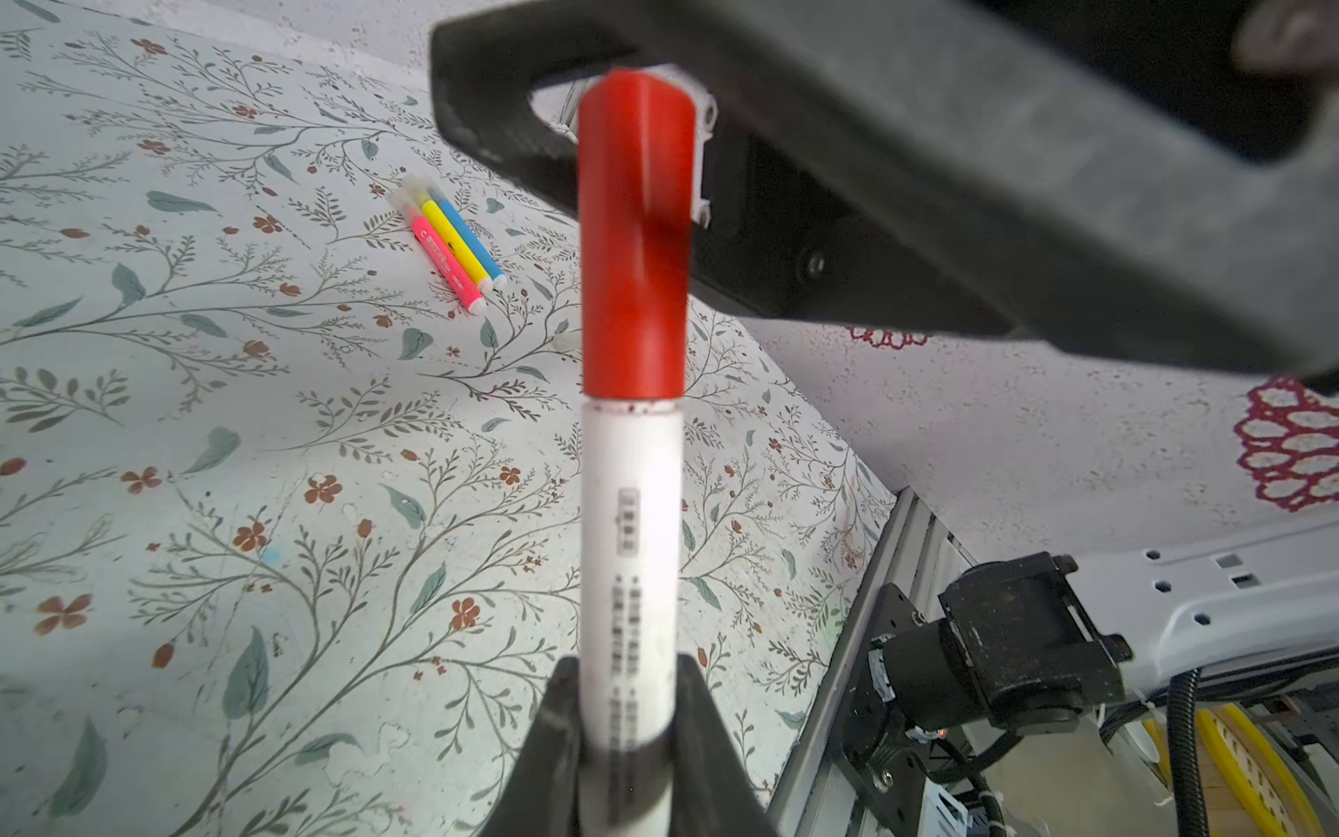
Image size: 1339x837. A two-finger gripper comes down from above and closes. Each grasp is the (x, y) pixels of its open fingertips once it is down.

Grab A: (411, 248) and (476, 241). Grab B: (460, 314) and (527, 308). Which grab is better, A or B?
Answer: A

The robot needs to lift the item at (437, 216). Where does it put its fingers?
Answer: [[398, 247], [477, 231]]

